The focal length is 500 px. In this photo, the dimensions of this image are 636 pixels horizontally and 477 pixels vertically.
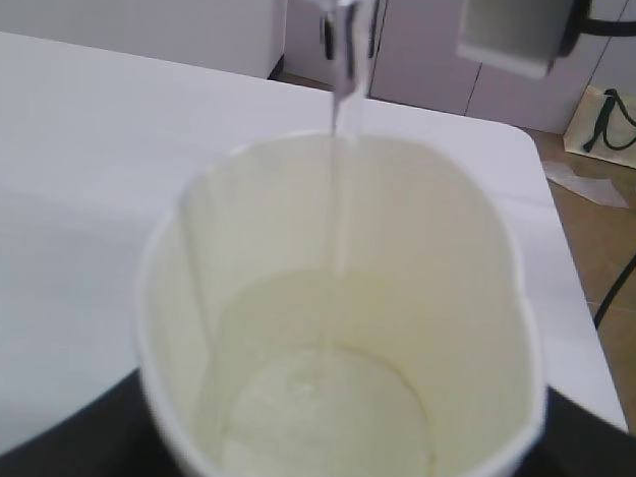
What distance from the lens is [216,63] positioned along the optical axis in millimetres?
1324

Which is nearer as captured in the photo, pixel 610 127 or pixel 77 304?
pixel 77 304

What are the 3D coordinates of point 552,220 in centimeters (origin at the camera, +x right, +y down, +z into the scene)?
(17.3, -1.4, 37.1)

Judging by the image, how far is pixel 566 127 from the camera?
205.6cm

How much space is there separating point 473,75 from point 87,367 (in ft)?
6.542

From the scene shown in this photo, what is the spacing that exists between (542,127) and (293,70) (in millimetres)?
1070

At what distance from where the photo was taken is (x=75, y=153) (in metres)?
0.371

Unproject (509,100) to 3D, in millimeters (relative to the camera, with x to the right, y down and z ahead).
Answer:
(774, -561, 2020)

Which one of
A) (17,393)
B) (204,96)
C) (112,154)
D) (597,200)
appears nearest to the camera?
(17,393)

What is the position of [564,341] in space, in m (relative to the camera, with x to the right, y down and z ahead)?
(0.139, 0.058, 0.286)

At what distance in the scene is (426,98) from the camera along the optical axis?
205.2cm

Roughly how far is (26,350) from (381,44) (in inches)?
75.45

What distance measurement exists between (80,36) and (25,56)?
0.953 ft

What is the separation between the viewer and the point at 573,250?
1.545 m

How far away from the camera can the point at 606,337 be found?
127.6 centimetres

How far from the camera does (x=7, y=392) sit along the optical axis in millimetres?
229

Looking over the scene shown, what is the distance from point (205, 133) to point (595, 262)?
4.721ft

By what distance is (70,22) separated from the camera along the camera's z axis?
70.5 centimetres

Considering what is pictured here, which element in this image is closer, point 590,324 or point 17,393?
point 17,393

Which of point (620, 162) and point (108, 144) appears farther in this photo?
point (620, 162)

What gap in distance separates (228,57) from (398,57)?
823 millimetres

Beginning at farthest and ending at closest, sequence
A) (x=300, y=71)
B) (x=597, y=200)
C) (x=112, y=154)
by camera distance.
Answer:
(x=300, y=71) > (x=597, y=200) > (x=112, y=154)

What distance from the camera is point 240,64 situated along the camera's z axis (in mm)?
1536
